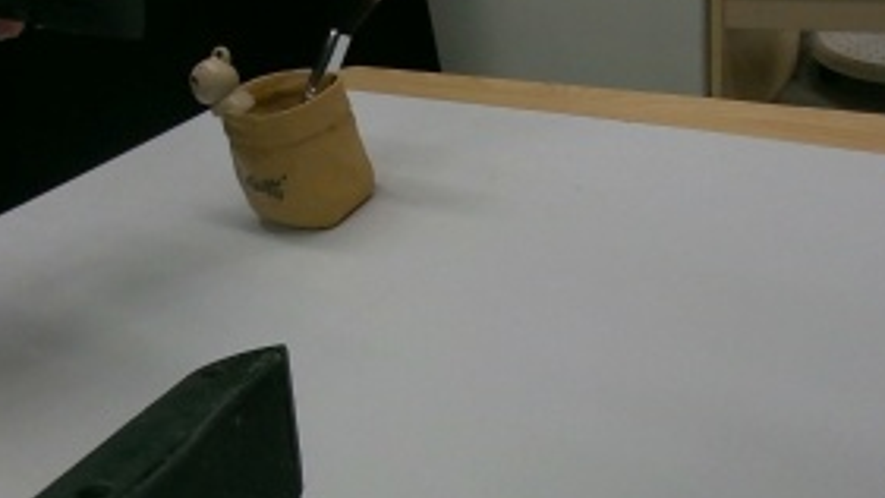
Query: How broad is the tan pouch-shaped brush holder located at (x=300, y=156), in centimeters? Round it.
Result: 8 centimeters, roughly.
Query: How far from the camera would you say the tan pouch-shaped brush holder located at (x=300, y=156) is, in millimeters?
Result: 396 millimeters.
